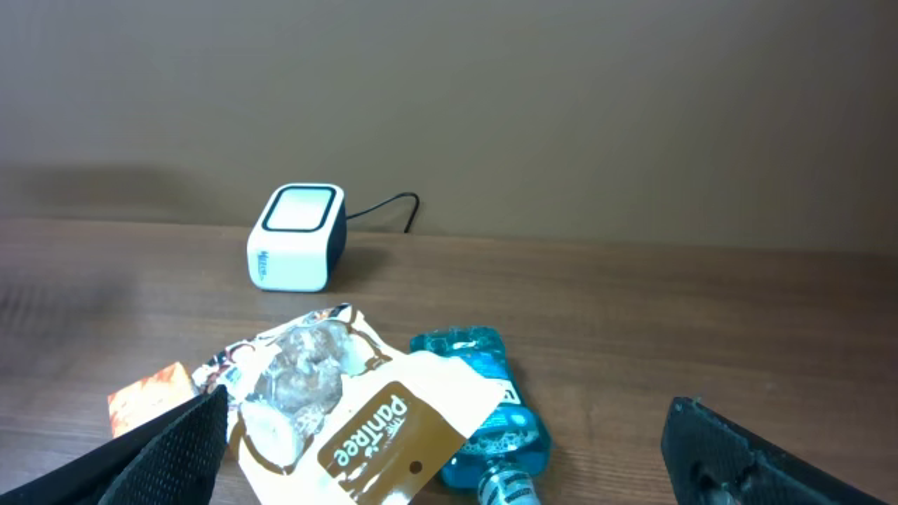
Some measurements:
(1) Would shifting the gripper to the left, as the camera sees it, shrink its sideways misalignment with the white barcode scanner?
Solution: Yes.
(2) Would rotating the camera to the left push the white barcode scanner further from the centre of view?
Solution: No.
